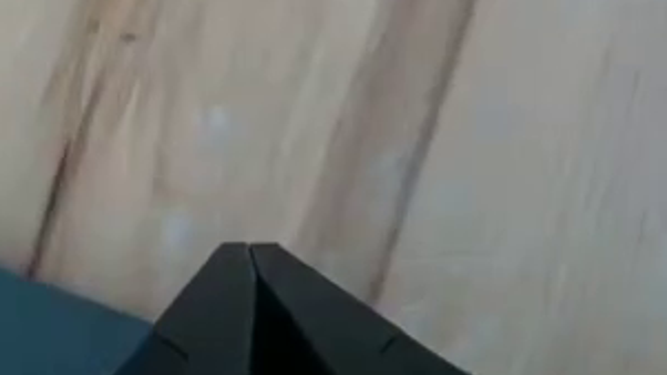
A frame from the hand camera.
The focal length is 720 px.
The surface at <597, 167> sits 0.145 m from the camera.
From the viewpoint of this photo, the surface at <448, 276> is 0.142 m away.
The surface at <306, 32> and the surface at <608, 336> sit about 0.080 m from each other.
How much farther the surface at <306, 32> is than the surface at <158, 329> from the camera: 0.076 m.
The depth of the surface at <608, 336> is 0.139 m.
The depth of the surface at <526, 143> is 0.146 m.
